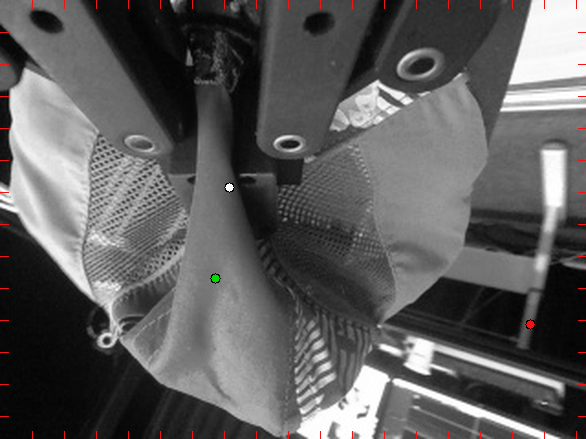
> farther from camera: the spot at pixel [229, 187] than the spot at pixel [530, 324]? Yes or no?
no
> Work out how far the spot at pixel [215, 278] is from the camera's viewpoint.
about 0.09 m
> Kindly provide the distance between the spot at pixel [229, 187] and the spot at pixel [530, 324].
about 1.59 m
